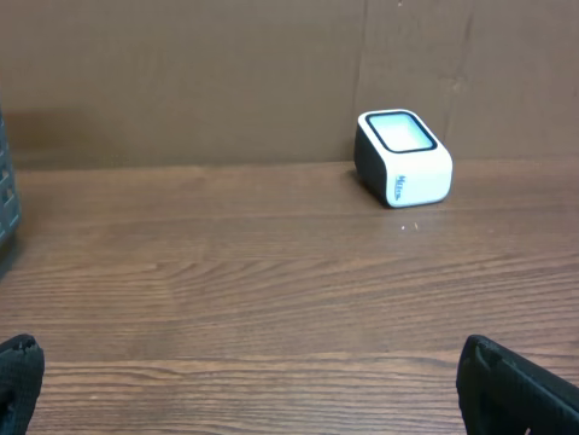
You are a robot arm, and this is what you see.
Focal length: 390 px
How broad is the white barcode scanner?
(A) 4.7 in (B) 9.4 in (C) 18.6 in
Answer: A
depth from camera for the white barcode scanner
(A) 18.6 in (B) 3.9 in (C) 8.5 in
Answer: A
